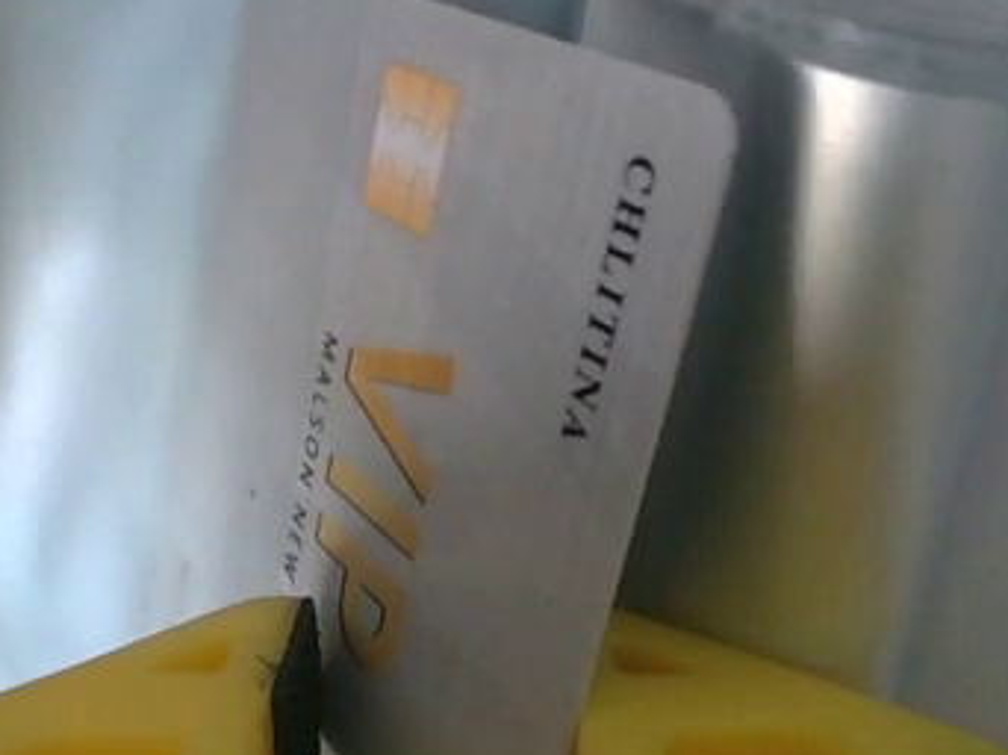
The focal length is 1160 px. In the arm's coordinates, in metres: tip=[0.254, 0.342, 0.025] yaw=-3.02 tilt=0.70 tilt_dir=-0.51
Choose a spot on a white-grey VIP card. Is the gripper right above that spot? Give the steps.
White-grey VIP card: at (523, 178)
Where the gripper would land: (423, 657)
Error right in the picture ≈ 0.014 m
Error up in the picture ≈ 0.039 m
Picture right, in the arm's axes = (cos(yaw), sin(yaw)) = (cos(-3.02), sin(-3.02)) = (-0.993, -0.121)
Picture up, in the arm's axes = (-sin(yaw), cos(yaw)) = (0.121, -0.993)
Move = error right × picture right + error up × picture up = 0.014 × (-0.993, -0.121) + 0.039 × (0.121, -0.993) = (-0.009, -0.040) m
New position = tip + move = (0.254, 0.342) + (-0.009, -0.040) = (0.245, 0.302) m
Distance to move = √((-0.009)² + (-0.040)²) = 0.041 m
Lined up (within 0.02 m)? 0.041 ≥ 0.02, so no
